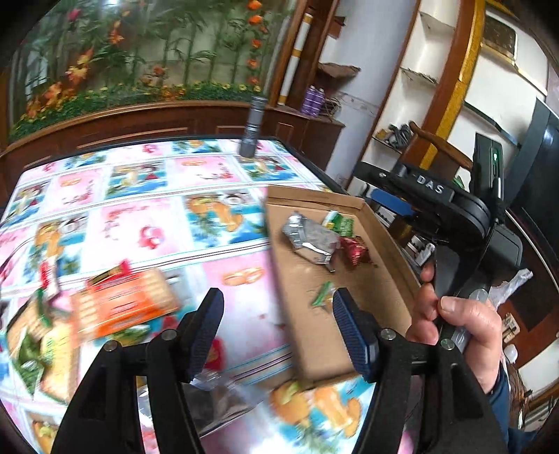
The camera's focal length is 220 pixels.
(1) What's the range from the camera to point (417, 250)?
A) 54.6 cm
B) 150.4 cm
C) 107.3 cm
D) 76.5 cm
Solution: C) 107.3 cm
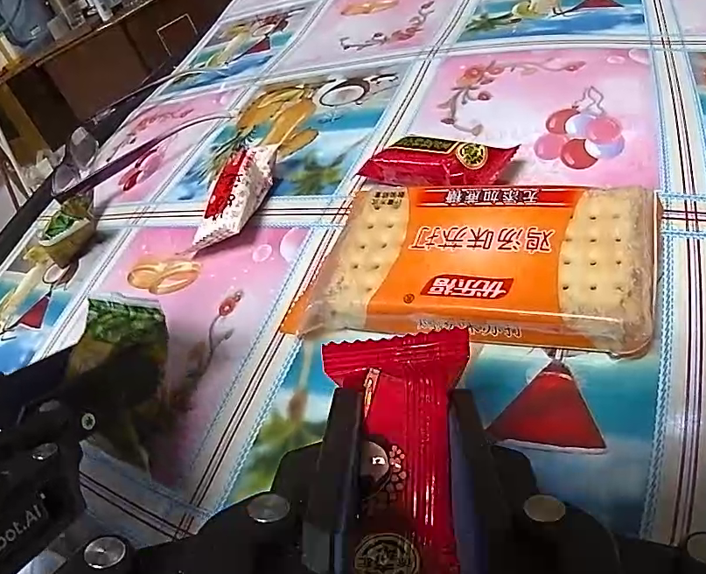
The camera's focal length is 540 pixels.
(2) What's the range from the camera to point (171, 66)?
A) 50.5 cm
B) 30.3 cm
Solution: A) 50.5 cm
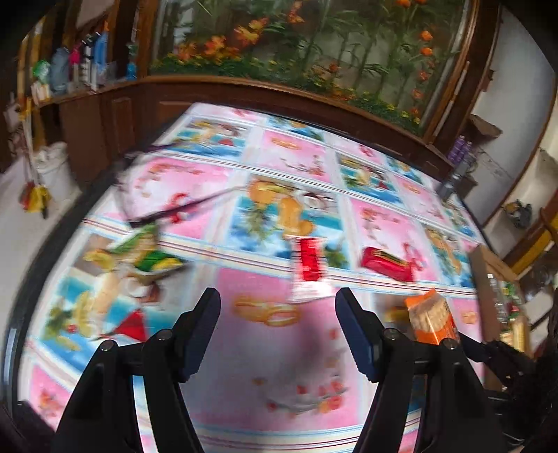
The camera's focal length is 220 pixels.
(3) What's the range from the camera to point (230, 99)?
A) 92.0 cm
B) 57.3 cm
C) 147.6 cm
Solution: A) 92.0 cm
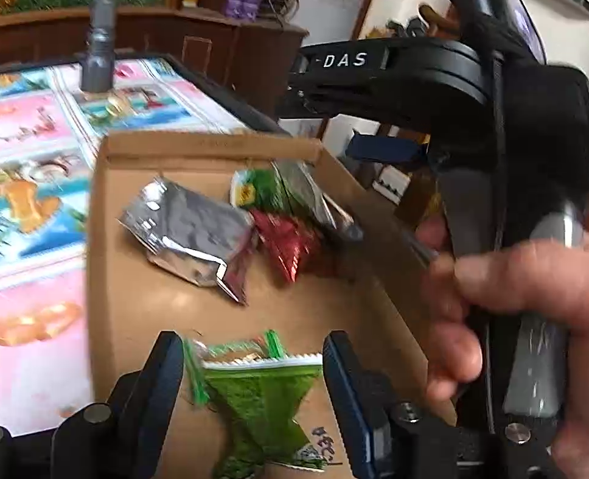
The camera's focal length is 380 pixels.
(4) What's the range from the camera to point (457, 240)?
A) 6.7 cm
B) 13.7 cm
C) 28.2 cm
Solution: B) 13.7 cm
